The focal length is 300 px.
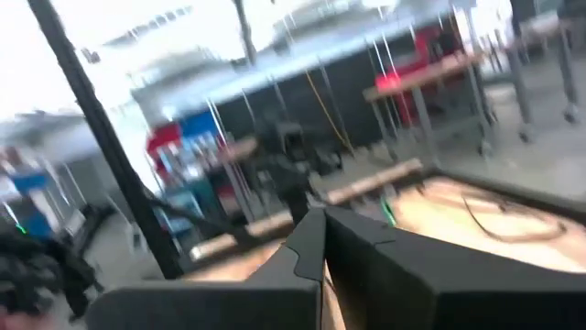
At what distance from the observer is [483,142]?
3349mm

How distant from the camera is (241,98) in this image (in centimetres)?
368.5

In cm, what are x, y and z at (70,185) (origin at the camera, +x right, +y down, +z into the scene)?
(-251.8, 20.6, 334.2)

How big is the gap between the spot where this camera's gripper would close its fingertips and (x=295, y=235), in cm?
3.0

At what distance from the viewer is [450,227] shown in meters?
0.55

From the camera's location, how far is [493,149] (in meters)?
3.30

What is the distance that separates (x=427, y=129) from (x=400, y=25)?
4.315 feet

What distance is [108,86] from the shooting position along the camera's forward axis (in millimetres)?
3530

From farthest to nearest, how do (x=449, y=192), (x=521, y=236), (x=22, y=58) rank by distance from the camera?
(x=22, y=58) → (x=449, y=192) → (x=521, y=236)

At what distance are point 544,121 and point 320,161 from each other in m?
4.04

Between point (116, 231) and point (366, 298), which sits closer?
point (366, 298)

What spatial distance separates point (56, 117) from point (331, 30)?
3.29 metres

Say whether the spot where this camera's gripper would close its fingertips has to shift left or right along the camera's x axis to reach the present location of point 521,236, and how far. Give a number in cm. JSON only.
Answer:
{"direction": "right", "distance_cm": 33.8}

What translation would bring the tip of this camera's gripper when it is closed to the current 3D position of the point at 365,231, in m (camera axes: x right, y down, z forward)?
(0.009, -0.001, -0.028)

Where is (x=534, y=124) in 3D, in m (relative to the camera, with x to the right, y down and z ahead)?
(2.772, -0.496, 3.391)

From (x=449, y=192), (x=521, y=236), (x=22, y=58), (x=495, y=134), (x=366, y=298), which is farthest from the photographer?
(x=495, y=134)

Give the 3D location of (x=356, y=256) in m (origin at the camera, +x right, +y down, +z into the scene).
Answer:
(0.015, 0.021, 0.069)

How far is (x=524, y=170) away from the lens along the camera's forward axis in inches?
100.74

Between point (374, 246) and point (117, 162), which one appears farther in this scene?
point (117, 162)

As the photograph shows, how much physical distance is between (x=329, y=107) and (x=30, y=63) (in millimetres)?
3268

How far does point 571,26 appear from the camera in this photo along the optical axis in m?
3.19

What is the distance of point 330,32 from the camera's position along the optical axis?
11.836 ft

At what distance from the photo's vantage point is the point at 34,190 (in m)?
3.16

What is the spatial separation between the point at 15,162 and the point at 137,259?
1.64 m

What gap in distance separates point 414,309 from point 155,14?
4124 millimetres

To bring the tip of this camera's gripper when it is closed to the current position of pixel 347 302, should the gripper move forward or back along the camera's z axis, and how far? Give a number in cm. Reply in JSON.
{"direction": "back", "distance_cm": 3.0}

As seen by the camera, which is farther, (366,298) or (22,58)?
(22,58)
